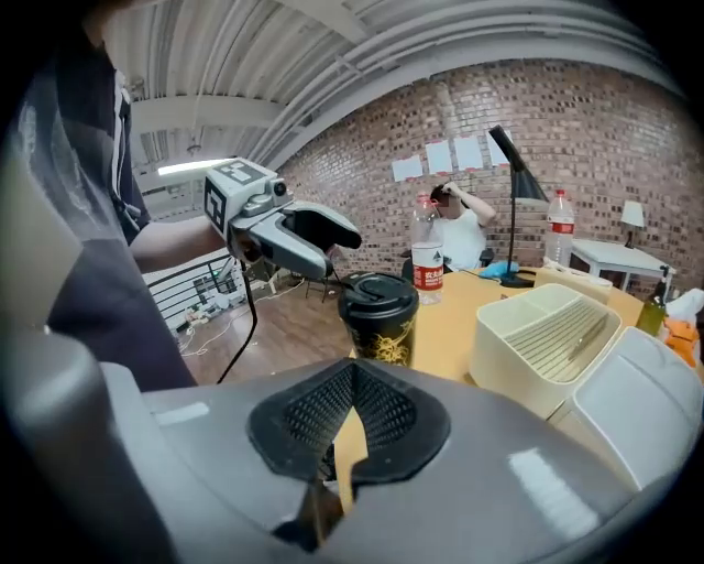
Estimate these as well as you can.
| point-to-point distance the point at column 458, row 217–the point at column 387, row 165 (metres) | 1.0 |
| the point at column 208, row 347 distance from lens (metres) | 1.6 |
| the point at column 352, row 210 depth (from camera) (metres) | 2.1 |
